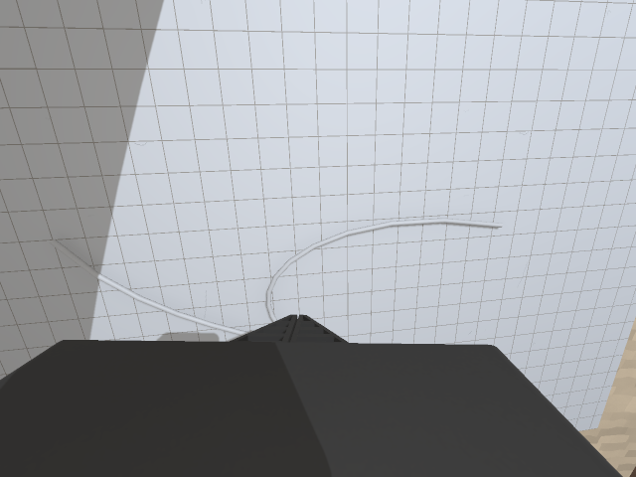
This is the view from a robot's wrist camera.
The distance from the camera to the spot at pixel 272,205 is 172 mm.
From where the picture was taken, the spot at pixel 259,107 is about 156 mm away.
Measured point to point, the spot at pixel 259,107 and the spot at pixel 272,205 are 57 mm apart.
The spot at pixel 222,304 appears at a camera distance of 186 mm.
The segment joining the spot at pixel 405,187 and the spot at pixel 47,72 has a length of 210 mm.
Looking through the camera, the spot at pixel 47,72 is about 139 mm away.
